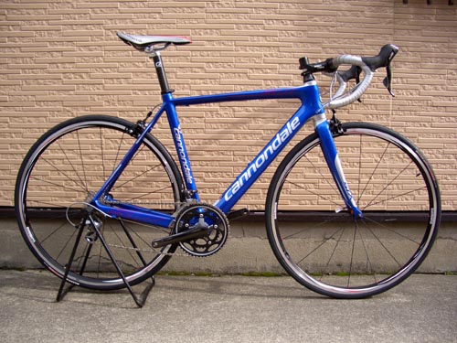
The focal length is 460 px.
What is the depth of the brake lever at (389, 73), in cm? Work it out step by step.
Endpoints: (393, 44), (390, 95)
Actual size ~ 16.2 cm
Apparent size = sqrt((393 - 390)**2 + (95 - 44)**2) = 51 px
Distance from the camera = focal length * actual size / apparent size = 460 * 16.2 / 51 = 146.1 cm
